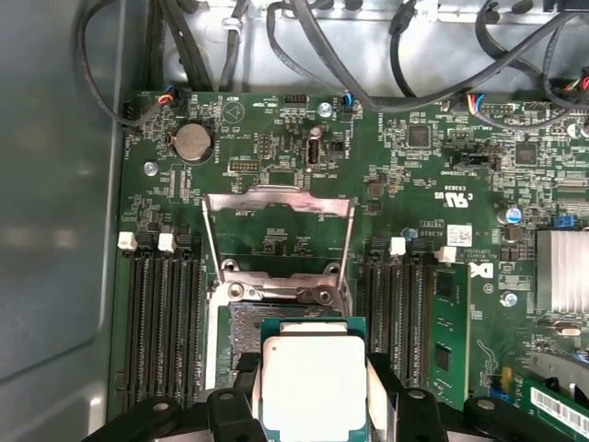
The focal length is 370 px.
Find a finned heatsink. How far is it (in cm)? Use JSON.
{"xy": [561, 268], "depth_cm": 18.2}
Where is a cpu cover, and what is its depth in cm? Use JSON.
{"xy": [277, 202], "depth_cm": 19.8}
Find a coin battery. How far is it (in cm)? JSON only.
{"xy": [193, 141], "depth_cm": 19.4}
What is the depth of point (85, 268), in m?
0.175
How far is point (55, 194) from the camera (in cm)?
15.2
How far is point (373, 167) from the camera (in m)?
0.198
